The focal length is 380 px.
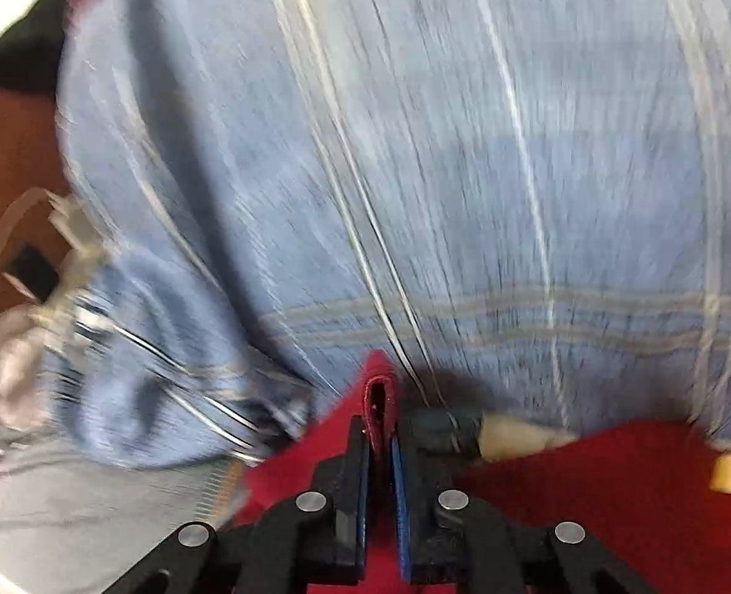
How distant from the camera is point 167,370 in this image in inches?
8.67

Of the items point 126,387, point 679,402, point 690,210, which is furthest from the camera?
point 126,387

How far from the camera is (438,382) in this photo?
0.19 m

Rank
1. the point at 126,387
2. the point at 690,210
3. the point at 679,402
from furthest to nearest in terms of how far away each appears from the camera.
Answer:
the point at 126,387 → the point at 679,402 → the point at 690,210

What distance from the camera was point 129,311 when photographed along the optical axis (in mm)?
225

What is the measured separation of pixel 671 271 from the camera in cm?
11.1

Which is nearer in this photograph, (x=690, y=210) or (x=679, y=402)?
(x=690, y=210)

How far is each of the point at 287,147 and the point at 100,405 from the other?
20.2cm

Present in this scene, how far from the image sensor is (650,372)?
0.13 m

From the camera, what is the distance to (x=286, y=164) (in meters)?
0.19

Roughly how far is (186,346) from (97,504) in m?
0.13

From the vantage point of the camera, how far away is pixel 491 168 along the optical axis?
13.6 cm

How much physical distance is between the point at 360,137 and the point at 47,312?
0.28 metres

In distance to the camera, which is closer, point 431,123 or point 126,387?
point 431,123

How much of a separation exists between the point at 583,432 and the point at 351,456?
13.4 cm

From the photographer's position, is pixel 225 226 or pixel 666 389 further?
pixel 225 226

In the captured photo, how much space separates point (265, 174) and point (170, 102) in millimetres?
91

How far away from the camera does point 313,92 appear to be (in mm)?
164

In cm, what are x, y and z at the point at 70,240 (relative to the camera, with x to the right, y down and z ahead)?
(-30.4, -6.5, 30.7)

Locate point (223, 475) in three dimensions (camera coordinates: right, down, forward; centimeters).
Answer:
(-9.4, 11.5, 21.9)

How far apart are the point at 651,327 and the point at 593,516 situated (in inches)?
3.09

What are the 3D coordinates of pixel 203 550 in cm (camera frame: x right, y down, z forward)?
(-3.2, 4.8, 5.7)

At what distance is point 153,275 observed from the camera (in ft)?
0.75
